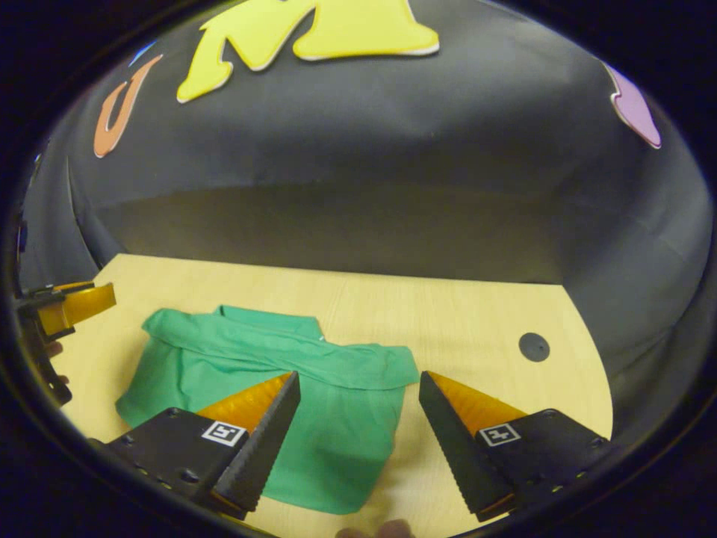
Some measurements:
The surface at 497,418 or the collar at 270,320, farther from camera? The collar at 270,320
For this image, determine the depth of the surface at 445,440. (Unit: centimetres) About 8.0 cm
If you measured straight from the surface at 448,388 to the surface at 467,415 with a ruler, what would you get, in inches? About 1.1 in
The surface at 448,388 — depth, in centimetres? About 10.8 cm
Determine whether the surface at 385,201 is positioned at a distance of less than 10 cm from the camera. No
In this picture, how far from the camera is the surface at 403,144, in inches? About 8.1 in
